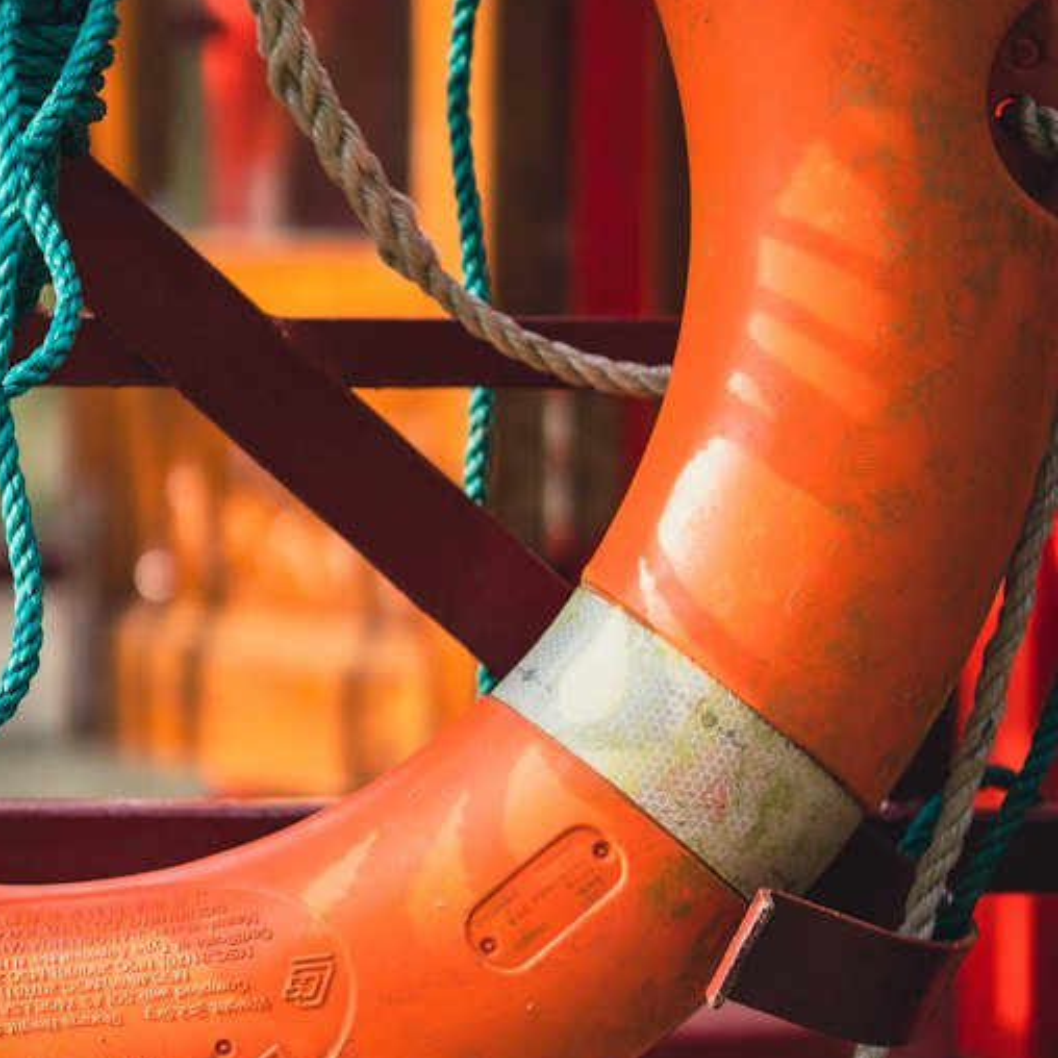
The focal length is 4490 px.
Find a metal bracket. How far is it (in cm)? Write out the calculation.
Pixel: (834, 971)
Edges: (725, 954), (946, 986)
Apparent size = √((946 − 725)² + (986 − 954)²) = 223 px
Actual size ≈ 7.8 cm
Distance from the camera = focal length × actual size ÷ apparent size = 4490 × 7.8 ÷ 223 = 157.0 cm
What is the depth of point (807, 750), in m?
1.559
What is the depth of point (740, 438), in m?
1.560
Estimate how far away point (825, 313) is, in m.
1.554
